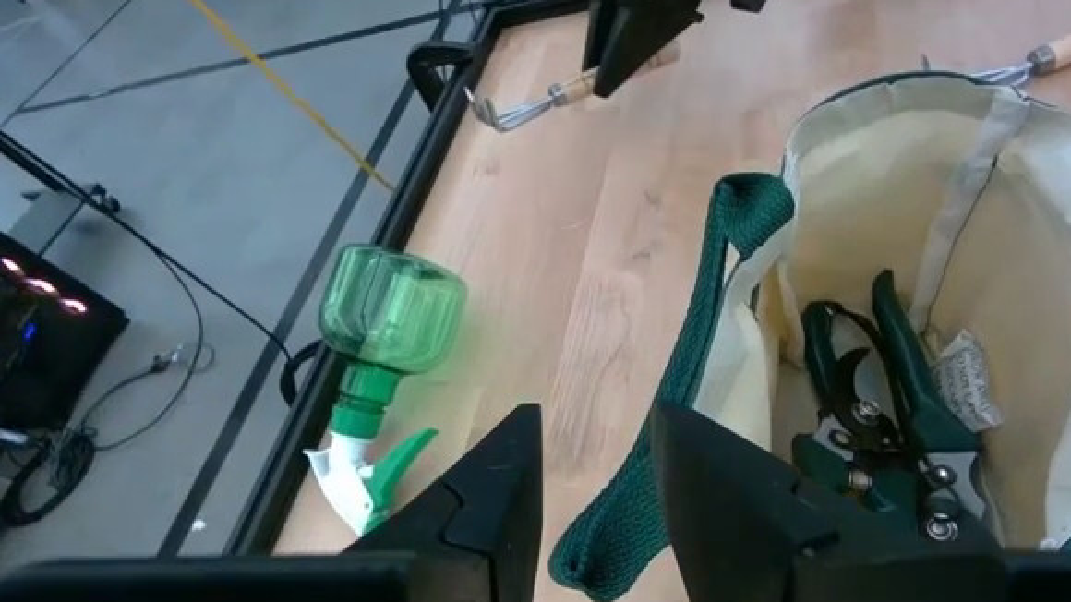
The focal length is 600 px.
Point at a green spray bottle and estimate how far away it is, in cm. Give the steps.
Position in the image: (394, 300)
Edge pixels: (344, 520), (403, 255)
Size in the image = sqrt((403 - 344)^2 + (520 - 255)^2) = 271 px
True size: about 16.1 cm
Distance from the camera = focal length * true size / size in the image = 600 * 16.1 / 271 = 35.6 cm
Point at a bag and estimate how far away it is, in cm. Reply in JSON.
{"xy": [948, 183], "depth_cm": 22.7}
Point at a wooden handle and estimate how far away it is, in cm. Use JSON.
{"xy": [575, 89], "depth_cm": 41.5}
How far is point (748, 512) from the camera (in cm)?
6.6
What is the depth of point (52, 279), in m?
1.999
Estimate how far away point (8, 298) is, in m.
1.886
